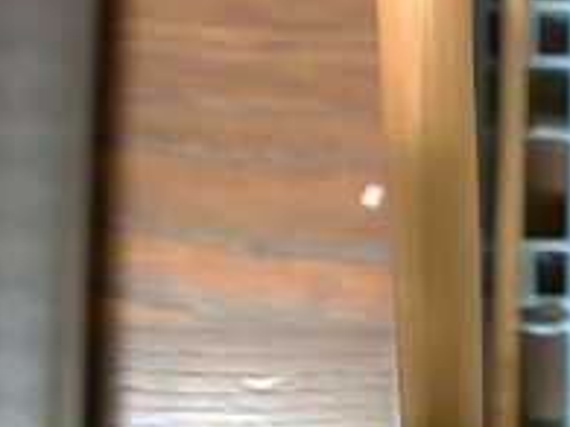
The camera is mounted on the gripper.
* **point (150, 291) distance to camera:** 29 centimeters
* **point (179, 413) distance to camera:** 29 centimeters
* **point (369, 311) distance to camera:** 28 centimeters
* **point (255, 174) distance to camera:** 29 centimeters
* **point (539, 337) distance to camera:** 26 centimeters
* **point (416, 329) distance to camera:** 9 centimeters
